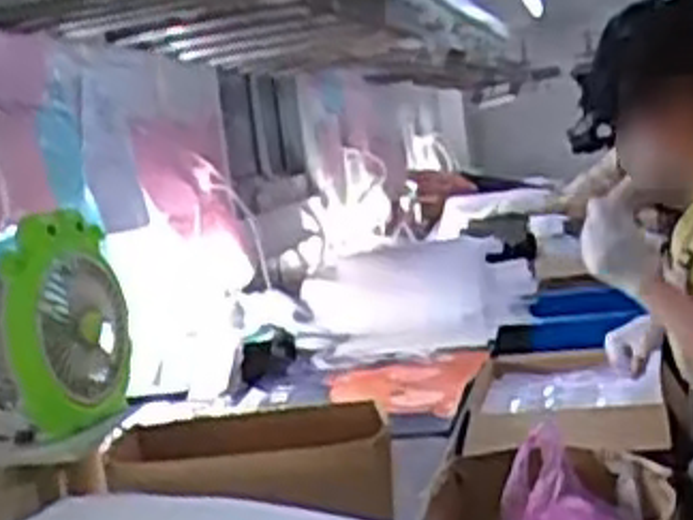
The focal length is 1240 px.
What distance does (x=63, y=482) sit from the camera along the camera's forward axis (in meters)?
1.577

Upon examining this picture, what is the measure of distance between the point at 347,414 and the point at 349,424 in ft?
0.043

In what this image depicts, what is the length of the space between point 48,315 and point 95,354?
0.145 metres

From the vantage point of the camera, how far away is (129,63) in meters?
2.582

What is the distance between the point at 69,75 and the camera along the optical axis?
2.445m

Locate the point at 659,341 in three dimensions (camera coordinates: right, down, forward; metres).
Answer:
(0.516, 0.134, 2.079)

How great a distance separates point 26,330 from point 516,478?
0.636 metres

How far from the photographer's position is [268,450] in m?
1.428

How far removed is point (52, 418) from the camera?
62.20 inches

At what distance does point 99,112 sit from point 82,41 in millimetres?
190

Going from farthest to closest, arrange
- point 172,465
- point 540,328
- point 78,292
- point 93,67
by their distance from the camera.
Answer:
point 540,328, point 93,67, point 78,292, point 172,465

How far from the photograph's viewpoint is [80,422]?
1583 millimetres

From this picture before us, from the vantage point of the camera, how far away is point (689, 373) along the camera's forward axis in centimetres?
208.6

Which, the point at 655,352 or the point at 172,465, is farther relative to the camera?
the point at 655,352

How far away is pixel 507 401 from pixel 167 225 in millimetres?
1071

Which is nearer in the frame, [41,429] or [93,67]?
[41,429]

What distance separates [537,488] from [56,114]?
4.535 feet

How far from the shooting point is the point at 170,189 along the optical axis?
9.525ft

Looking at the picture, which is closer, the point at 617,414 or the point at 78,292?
the point at 78,292

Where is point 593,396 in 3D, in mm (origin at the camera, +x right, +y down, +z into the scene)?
(412, 228, 2100)

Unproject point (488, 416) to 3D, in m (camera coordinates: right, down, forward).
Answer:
(0.237, 0.261, 2.094)

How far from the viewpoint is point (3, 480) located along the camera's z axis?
155.0 cm

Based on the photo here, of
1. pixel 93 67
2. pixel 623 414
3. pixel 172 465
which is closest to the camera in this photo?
pixel 172 465
